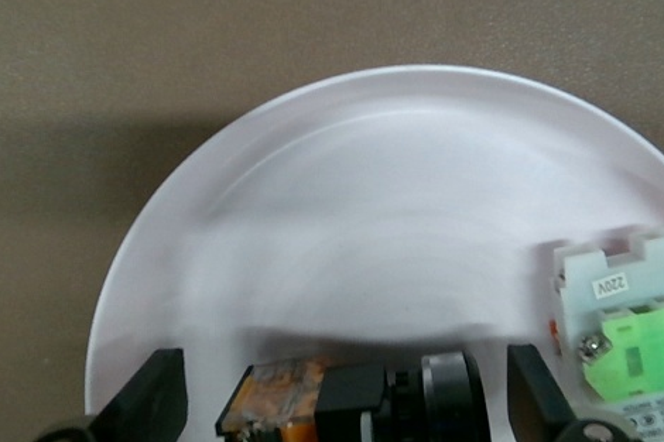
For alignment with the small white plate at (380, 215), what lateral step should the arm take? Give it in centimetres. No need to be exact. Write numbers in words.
One centimetre right.
